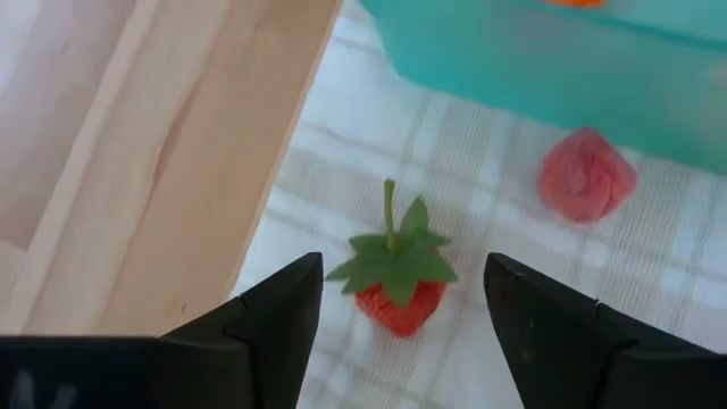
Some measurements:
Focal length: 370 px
[request] How far are the tips of the gripper jaws from the checked cloth @ 340,148 in metres? Format: JSON
[reply] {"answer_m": 0.062}
